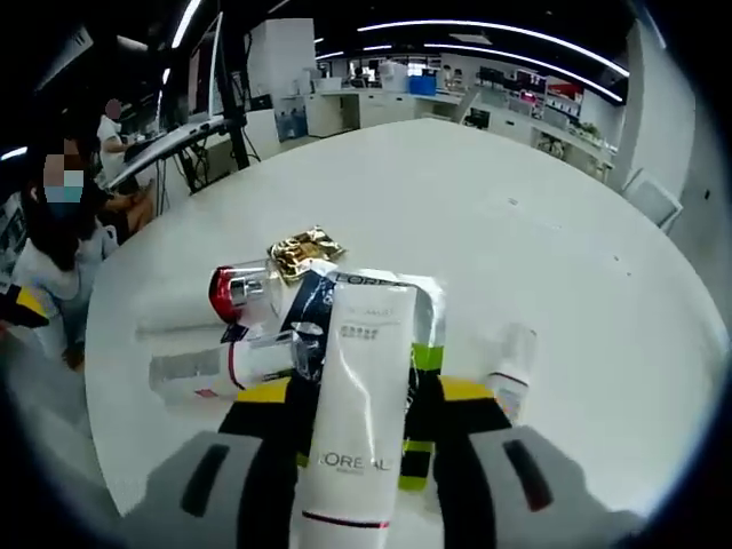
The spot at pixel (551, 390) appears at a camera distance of 0.119 metres.
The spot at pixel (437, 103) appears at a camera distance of 2.029 metres.
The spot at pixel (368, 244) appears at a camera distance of 0.237 metres.
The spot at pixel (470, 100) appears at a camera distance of 1.368 metres.
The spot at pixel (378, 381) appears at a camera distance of 0.118 metres.
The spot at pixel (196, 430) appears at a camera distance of 0.108 metres.
